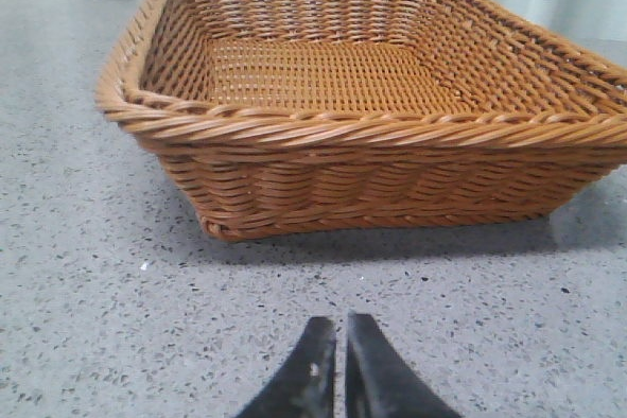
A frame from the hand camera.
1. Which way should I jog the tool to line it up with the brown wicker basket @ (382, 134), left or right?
right
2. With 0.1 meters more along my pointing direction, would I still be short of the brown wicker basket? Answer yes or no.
no
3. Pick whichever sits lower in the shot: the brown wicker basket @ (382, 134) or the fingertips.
the fingertips
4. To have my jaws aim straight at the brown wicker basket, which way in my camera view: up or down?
up
